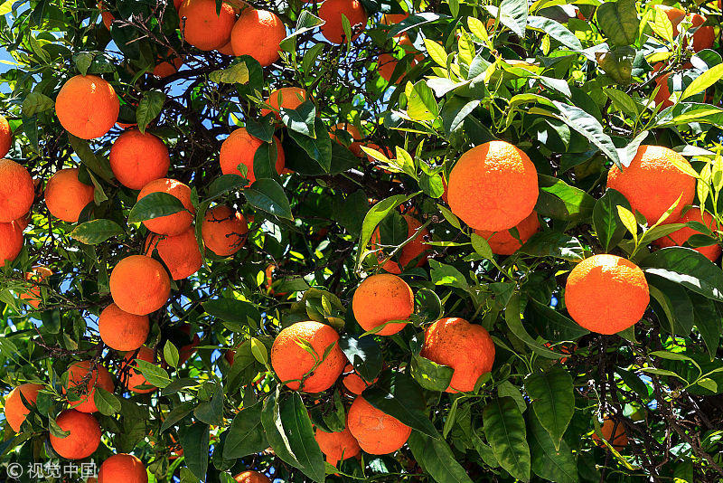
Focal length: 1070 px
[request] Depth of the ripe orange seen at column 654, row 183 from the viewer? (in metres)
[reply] 0.975 metres
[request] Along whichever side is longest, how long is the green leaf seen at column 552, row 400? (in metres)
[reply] 0.072 metres
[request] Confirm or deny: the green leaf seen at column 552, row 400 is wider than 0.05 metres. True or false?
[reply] False
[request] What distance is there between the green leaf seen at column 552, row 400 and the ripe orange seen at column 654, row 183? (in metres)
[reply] 0.218 metres
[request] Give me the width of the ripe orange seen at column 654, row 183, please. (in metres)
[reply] 0.081 metres
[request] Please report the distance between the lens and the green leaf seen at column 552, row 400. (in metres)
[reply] 0.975 metres
